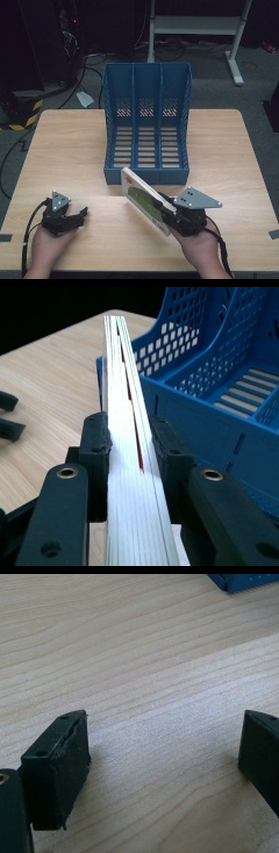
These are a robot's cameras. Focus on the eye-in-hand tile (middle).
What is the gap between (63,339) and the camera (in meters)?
0.533

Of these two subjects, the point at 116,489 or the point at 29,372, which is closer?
the point at 116,489

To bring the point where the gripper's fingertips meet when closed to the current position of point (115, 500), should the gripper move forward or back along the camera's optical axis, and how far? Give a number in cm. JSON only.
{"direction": "back", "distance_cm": 3.7}

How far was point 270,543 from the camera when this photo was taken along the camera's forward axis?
0.177 feet

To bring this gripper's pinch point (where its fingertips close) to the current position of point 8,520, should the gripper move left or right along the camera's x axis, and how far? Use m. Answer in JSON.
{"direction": "left", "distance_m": 0.026}

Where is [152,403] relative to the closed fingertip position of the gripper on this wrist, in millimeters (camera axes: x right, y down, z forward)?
(20, -29, 147)

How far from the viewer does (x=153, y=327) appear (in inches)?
13.29

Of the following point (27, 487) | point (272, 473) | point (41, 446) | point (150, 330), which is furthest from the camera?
point (150, 330)

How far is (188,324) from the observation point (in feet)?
1.349

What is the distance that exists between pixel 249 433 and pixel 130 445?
0.470 ft

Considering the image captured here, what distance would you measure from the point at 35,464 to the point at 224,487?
0.829 feet

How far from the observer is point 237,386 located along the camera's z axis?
39.4cm

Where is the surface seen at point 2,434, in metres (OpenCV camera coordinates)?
(-0.163, 0.009, 0.283)

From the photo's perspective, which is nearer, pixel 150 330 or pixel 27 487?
pixel 27 487

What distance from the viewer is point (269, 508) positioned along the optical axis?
238mm

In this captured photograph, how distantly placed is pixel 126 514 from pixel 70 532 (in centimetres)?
2.4

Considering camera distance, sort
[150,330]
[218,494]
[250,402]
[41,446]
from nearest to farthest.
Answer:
1. [218,494]
2. [41,446]
3. [150,330]
4. [250,402]

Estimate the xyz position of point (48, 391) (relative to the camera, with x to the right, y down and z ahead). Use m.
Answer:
(-0.146, -0.057, 0.387)

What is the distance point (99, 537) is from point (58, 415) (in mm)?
185

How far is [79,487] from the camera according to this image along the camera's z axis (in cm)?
6.6

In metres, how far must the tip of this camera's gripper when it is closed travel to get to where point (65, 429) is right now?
0.229

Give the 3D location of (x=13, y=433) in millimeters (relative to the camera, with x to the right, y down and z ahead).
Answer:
(-152, 8, 287)

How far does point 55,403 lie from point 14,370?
0.146 metres

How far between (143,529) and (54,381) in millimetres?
382

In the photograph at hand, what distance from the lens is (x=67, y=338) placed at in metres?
0.539

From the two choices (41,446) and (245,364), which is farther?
(245,364)

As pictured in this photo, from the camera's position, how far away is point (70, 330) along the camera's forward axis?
1.882 feet
